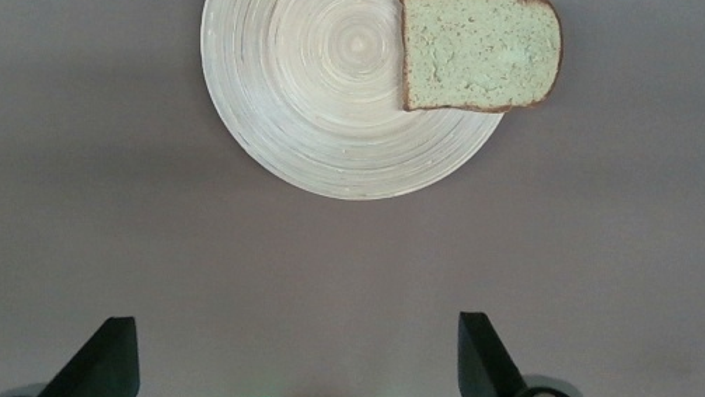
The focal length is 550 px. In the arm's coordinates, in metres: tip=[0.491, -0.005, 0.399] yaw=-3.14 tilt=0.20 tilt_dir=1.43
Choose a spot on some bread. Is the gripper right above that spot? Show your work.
Bread: pixel (481, 49)
Going straight down, the gripper lands at: (335, 69)
Offset right in the picture ~ 0.134 m
Offset up in the picture ~ 0.026 m
Picture right, in the arm's axes = (cos(yaw), sin(yaw)) = (cos(-3.14), sin(-3.14)) = (-1.000, -0.002)
Picture up, in the arm's axes = (-sin(yaw), cos(yaw)) = (0.002, -1.000)
Move = offset right * picture right + offset up * picture up = 0.134 * (-1.000, -0.002) + 0.026 * (0.002, -1.000) = (-0.134, -0.026) m
New position = tip + move = (0.491, -0.005) + (-0.134, -0.026) = (0.357, -0.031) m
Distance to move = sqrt((-0.134)**2 + (-0.026)**2) = 0.136 m
Lined up (within 0.02 m)? 0.136 >= 0.02, so no
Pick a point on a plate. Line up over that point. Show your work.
Plate: pixel (300, 37)
Going straight down, the gripper lands at: (335, 69)
Offset right in the picture ~ -0.035 m
Offset up in the picture ~ 0.034 m
Picture right, in the arm's axes = (cos(yaw), sin(yaw)) = (cos(-3.14), sin(-3.14)) = (-1.000, -0.002)
Picture up, in the arm's axes = (-sin(yaw), cos(yaw)) = (0.002, -1.000)
Move = offset right * picture right + offset up * picture up = -0.035 * (-1.000, -0.002) + 0.034 * (0.002, -1.000) = (0.035, -0.034) m
New position = tip + move = (0.491, -0.005) + (0.035, -0.034) = (0.526, -0.039) m
Distance to move = sqrt(0.035**2 + (-0.034)**2) = 0.049 m
Lined up already (within 0.02 m)? 0.049 >= 0.02, so no
